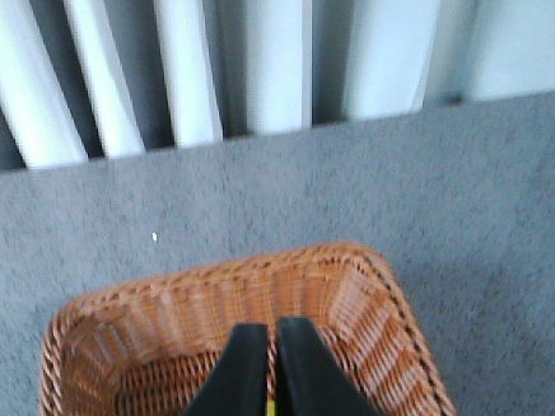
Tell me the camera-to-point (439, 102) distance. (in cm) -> 69.5
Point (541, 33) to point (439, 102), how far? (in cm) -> 12.2
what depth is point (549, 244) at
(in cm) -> 55.3
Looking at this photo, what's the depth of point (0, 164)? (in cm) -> 62.1
